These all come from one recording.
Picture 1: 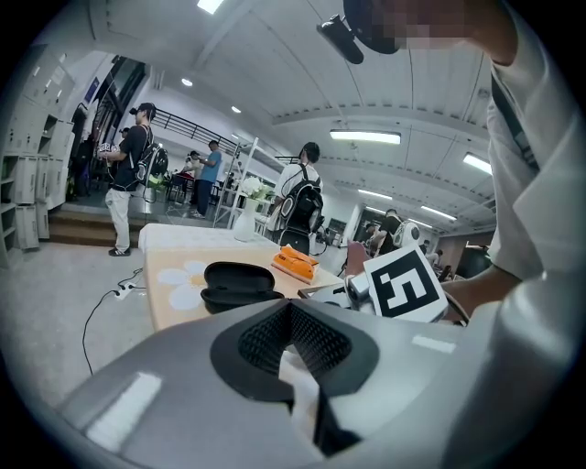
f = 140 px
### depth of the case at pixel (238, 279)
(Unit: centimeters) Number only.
31.4

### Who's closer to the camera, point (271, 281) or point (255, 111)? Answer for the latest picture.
point (271, 281)

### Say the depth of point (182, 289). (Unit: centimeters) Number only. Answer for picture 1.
23.0

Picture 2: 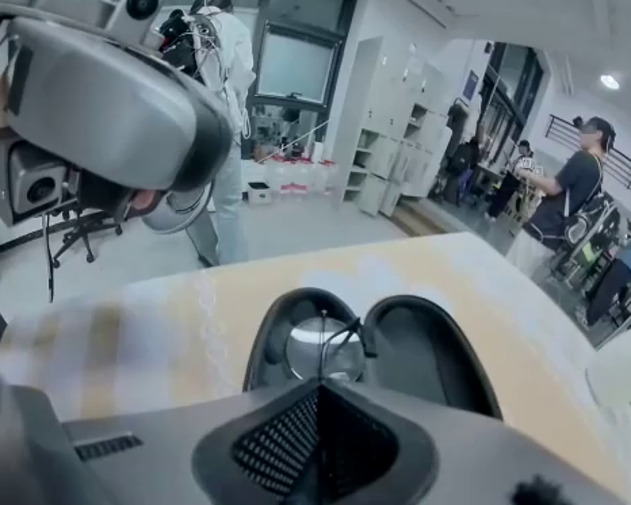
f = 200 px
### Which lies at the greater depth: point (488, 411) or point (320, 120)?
point (320, 120)

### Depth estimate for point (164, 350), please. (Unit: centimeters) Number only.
12.0

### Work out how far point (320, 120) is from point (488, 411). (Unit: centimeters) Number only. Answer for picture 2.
285.6

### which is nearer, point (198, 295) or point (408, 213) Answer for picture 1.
point (198, 295)

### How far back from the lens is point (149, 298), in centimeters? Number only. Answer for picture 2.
15.2

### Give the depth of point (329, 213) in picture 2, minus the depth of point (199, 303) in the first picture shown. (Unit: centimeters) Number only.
201.7

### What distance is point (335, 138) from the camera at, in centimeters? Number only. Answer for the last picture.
221.7

